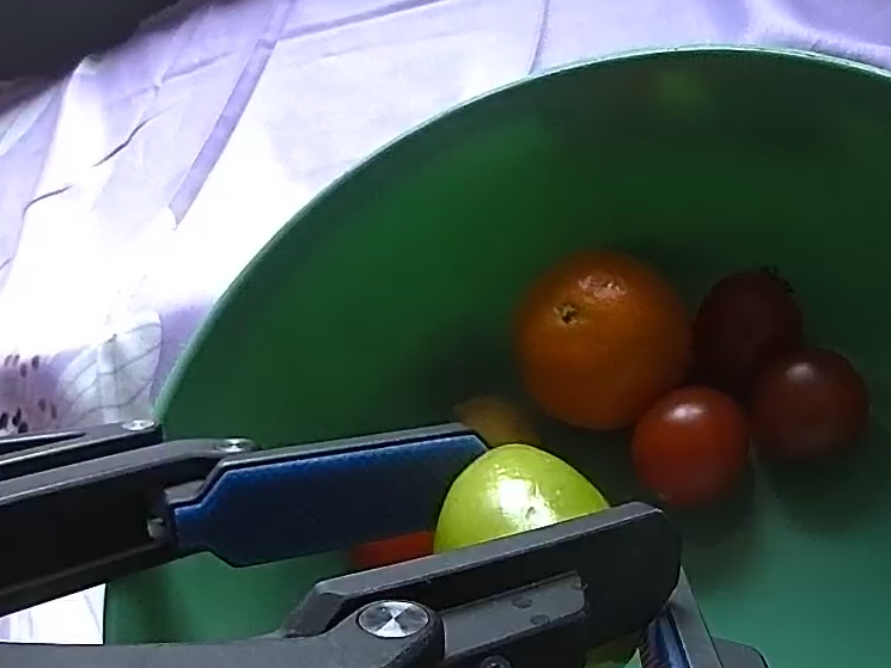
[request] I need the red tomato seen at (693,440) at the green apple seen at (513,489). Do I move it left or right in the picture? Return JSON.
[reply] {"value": "left"}
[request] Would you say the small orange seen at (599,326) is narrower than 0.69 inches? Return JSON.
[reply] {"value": false}
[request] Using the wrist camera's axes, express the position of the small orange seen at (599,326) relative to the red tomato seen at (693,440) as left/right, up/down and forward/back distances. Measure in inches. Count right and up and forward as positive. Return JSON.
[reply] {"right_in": -0.8, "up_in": 1.0, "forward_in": 0.2}
